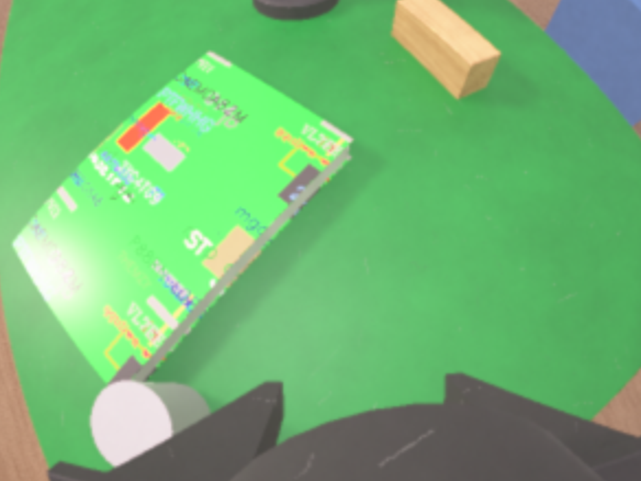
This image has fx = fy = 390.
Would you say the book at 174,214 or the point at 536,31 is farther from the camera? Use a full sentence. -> Measured from the camera, the farther of the book at 174,214 and the point at 536,31 is the point at 536,31.
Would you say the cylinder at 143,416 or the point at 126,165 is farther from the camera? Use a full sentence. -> Measured from the camera, the farther of the cylinder at 143,416 and the point at 126,165 is the point at 126,165.
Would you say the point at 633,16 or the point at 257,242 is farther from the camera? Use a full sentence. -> Measured from the camera, the farther of the point at 633,16 and the point at 257,242 is the point at 633,16.
